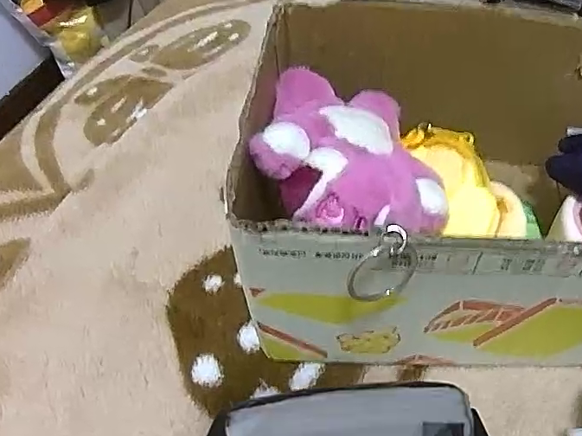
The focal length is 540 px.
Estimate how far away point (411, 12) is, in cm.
24.1
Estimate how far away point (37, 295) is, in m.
0.28
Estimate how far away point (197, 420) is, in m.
0.24
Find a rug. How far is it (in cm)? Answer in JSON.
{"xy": [49, 351], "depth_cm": 25.8}
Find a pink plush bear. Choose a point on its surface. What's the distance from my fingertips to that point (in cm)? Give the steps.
Where the fingertips would meet: at (346, 425), depth ≈ 13.1 cm
Pink plush bear: at (342, 168), depth ≈ 18.2 cm
Ahead = object depth - fingertip depth = 18.2 - 13.1 = 5.1 cm
Right of the fingertips ≈ -0.1 cm
Down from the fingertips ≈ -7.6 cm
Distance = √(ahead² + right² + down²) = √(5.1² + (-0.1)² + (-7.6)²) = 9.2 cm
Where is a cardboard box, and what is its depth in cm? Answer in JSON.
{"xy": [515, 79], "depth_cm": 27.1}
